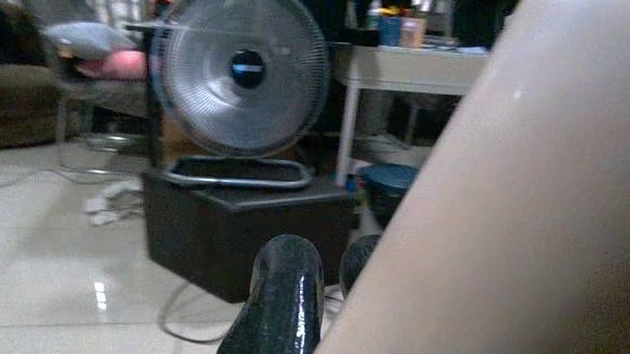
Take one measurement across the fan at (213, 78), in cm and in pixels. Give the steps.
True size ≈ 41.8 cm
Edge pixels: (152, 76), (328, 82)
Size in the image = √((328 − 152)² + (82 − 76)²) = 176 px
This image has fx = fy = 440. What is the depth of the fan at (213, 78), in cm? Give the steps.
Depth = focal length × true size / size in the image = 440 × 41.8 / 176 = 104.5 cm
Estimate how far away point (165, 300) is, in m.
1.117
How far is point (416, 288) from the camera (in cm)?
6.3
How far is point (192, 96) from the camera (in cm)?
103.2
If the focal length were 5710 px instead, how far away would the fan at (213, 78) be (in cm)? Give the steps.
Depth = focal length × true size / size in the image = 5710 × 41.8 / 176 = 1356.1 cm
